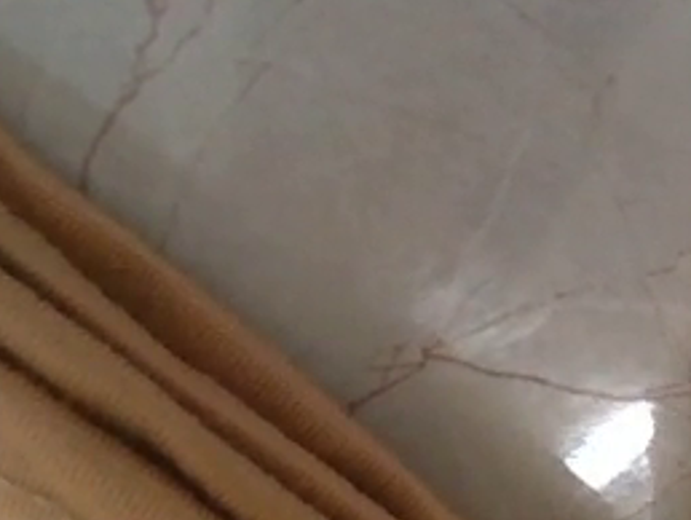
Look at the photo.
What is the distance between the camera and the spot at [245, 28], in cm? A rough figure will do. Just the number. 7
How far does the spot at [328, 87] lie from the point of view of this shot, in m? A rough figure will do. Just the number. 0.07
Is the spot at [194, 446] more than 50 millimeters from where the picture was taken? Yes
